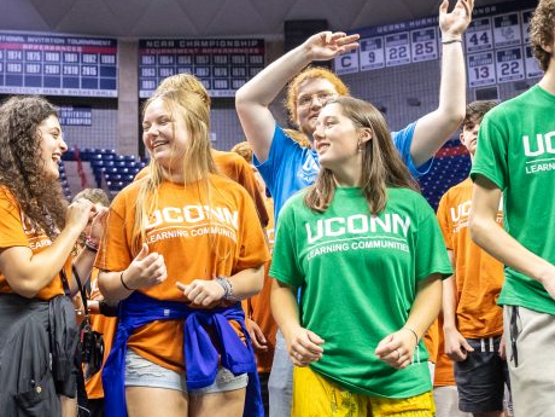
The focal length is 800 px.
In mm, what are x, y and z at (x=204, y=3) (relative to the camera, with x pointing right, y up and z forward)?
(-1333, 3869, 15916)

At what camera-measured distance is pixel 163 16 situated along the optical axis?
1626 centimetres

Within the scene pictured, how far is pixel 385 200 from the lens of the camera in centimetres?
226

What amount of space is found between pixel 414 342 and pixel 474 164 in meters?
0.52

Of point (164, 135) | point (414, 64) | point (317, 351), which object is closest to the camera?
point (317, 351)

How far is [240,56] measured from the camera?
16.4 metres

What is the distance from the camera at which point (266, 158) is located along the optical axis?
307 centimetres

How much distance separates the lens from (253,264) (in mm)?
2521

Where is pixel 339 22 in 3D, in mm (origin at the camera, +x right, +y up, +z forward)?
(1216, 3511, 15519)

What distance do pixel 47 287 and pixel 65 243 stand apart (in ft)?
0.49

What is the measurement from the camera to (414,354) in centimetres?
210

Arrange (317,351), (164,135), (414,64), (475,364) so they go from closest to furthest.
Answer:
(317,351), (164,135), (475,364), (414,64)

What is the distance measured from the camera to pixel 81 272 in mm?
2547

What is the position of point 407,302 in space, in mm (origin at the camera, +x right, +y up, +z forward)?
(366, -265, 2210)

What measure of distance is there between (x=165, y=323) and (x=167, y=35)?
14.8 m

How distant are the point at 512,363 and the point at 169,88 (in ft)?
4.49

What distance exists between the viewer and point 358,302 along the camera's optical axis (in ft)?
7.03

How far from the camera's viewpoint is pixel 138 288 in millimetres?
2246

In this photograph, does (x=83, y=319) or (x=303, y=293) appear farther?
(x=83, y=319)

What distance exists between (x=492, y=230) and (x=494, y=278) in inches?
51.1

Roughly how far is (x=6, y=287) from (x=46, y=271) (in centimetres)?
16

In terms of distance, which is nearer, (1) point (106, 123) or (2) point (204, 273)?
(2) point (204, 273)

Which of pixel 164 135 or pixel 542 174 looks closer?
pixel 542 174
